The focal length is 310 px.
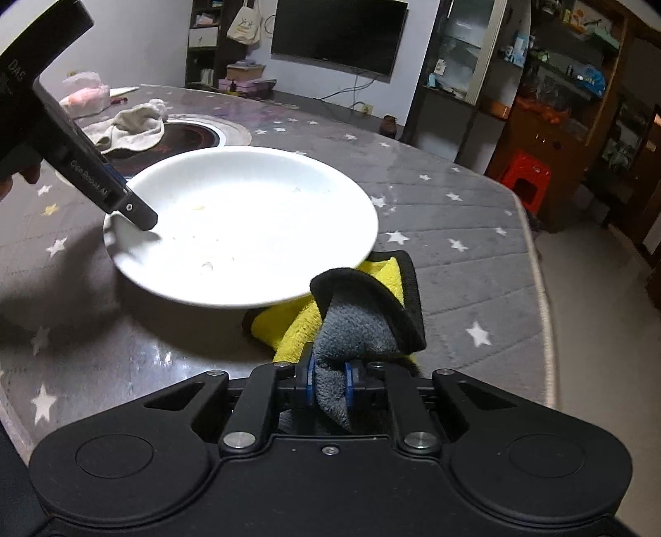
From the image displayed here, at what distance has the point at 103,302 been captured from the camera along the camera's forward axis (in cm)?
18.5

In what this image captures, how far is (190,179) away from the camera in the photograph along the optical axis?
0.934ft

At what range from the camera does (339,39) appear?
1.85m

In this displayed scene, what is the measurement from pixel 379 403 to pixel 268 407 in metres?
0.04

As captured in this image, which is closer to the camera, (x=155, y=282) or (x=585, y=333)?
(x=155, y=282)

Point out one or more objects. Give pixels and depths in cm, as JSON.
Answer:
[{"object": "yellow-and-grey cloth", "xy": [351, 314], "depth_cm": 12.8}]

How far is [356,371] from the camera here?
0.327 feet

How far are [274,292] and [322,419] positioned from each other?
0.09 m

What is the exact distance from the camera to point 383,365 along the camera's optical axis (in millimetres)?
98

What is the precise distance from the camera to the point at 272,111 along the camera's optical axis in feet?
1.91

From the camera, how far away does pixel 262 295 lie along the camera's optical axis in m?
0.17

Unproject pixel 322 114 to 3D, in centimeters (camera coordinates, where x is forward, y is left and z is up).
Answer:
(195.0, 5.7, 111.0)

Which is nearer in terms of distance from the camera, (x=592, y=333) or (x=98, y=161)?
(x=98, y=161)

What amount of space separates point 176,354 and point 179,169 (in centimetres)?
19.7

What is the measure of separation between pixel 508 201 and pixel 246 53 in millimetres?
2733

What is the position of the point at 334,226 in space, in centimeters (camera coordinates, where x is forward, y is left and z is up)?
(26.2, -0.3, 4.0)

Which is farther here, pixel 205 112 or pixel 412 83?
pixel 412 83

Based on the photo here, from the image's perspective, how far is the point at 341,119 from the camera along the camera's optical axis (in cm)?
193.6
